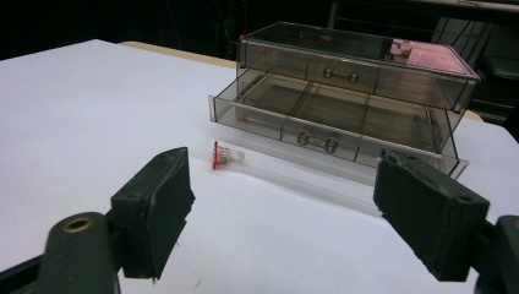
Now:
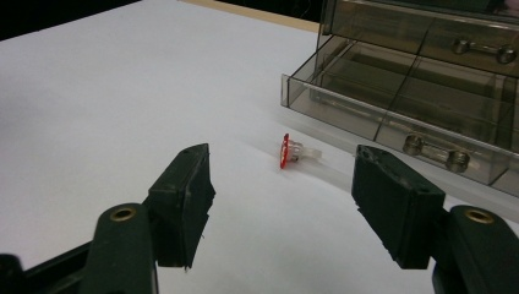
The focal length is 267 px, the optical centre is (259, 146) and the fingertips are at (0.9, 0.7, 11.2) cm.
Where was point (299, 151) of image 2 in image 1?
[226, 154]
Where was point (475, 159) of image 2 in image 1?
[340, 143]
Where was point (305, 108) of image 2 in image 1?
[229, 121]
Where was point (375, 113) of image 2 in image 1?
[278, 119]
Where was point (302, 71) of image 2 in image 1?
[226, 93]
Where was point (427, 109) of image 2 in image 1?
[319, 118]
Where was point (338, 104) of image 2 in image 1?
[256, 120]
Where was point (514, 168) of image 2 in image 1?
[363, 145]
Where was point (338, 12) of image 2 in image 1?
[250, 52]
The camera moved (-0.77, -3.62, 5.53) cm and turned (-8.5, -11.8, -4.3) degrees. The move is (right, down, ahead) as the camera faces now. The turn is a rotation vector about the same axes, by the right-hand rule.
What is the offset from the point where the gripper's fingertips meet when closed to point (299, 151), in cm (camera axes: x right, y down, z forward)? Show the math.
In image 1: (226, 154)
Lens distortion: small
Without the rotation = (226, 154) rotated by (8.5, 11.8, 4.3) degrees = (282, 114)
Disparity in y = 114 - 151 = -37 px
Pixels from centre = 114 - 146 = -32 px
Depth = (focal length * move down - pixels from centre * move ahead) / disparity = (267 * (-3.62) - (-32) * 5.53) / (-37) = (-966.54 - (-176.96)) / (-37) = -789.58 / (-37) = 21.3 cm
Right of the camera = (x - centre x) * depth / focal length = (299 - 259) * 21.3 / 267 = 3.2 cm
Down from the camera = (y - centre y) * depth / focal length = (151 - 146) * 21.3 / 267 = 0.4 cm
From the fingertips = (right, down, depth) - fingertips = (3.2, 0.4, 21.3) - (0.9, 0.7, 11.2) = (2.3, -0.3, 10.1) cm
Between the fingers? no
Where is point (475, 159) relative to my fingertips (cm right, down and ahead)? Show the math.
In image 1: (340, 143)
Lens distortion: small
Without the rotation = (340, 143) rotated by (8.5, 11.8, 4.3) degrees = (408, 110)
Disparity in x = 408 - 475 = -67 px
Pixels from centre = 408 - 259 = 149 px
Depth = (focal length * move right - pixels from centre * move ahead) / disparity = (267 * (-0.77) - 149 * 5.53) / (-67) = (-205.59 - 823.97) / (-67) = -1029.56 / (-67) = 15.4 cm
Right of the camera ≈ 12.6 cm
Down from the camera ≈ 0.8 cm
From the fingertips = (right, down, depth) - fingertips = (12.6, 0.8, 15.4) - (0.9, 0.7, 11.2) = (11.7, 0.1, 4.2) cm
Between the fingers? no
